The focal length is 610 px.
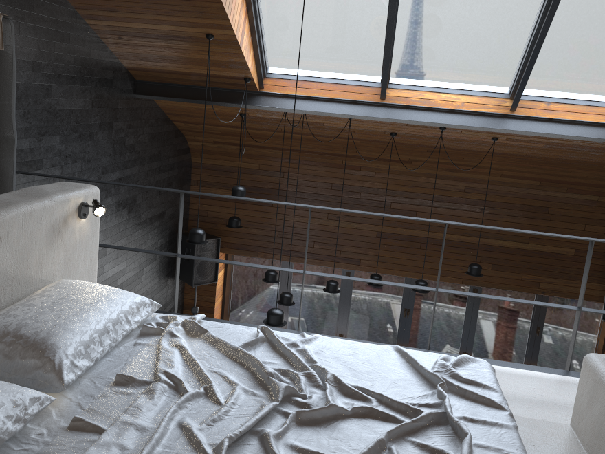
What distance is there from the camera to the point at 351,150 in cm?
814

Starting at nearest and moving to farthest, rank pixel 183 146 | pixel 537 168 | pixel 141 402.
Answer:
pixel 141 402 < pixel 537 168 < pixel 183 146

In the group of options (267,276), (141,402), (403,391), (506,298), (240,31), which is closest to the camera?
(141,402)

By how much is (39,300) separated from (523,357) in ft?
27.8

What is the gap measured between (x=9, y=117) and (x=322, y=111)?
11.7 feet

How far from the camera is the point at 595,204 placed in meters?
8.33

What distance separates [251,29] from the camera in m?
5.77

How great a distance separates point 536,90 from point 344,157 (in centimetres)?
286

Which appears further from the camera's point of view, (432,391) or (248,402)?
(432,391)

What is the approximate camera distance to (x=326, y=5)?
566 cm

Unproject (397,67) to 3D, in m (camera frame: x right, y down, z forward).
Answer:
(0.97, -1.63, 6.22)

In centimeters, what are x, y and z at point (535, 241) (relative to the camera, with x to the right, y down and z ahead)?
(324, 20, 856)

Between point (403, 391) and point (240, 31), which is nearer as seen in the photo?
point (403, 391)

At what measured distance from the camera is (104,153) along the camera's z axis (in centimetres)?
608

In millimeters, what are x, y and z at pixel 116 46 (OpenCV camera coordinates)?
(-1802, -1749, 5821)

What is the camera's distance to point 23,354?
1.98 meters

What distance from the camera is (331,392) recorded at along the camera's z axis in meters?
2.13

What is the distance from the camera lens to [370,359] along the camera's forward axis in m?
2.49

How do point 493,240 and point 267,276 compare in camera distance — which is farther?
point 493,240

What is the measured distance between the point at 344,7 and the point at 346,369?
4182 mm

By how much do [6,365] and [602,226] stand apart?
26.9 feet

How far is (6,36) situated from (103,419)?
93.6 inches

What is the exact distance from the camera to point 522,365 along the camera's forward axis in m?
4.19
